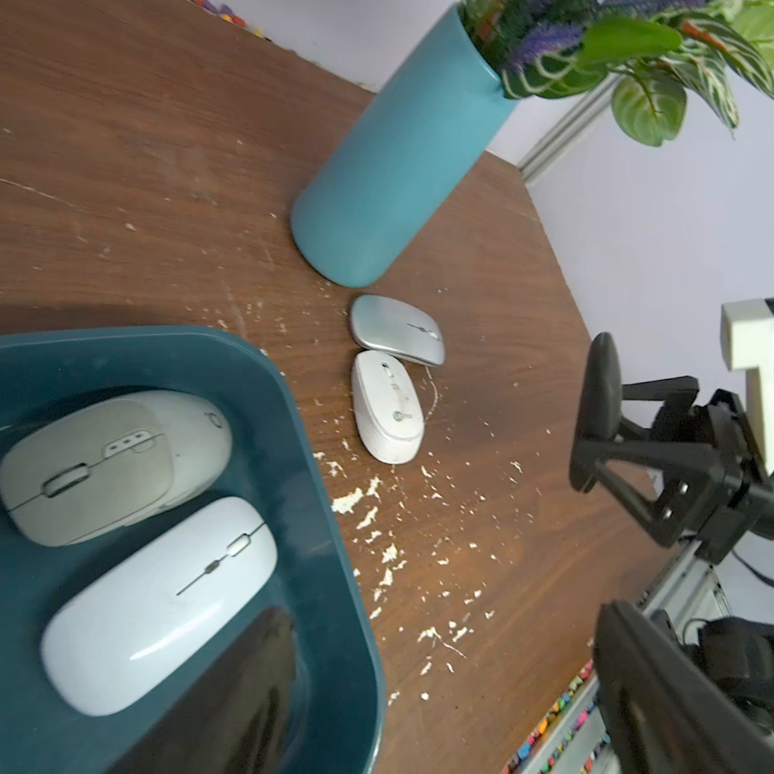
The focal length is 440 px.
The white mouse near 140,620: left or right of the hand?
Left.
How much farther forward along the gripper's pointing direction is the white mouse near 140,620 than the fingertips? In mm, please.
72 mm.
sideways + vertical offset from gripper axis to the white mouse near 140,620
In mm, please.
Left by 138 mm; down by 98 mm.
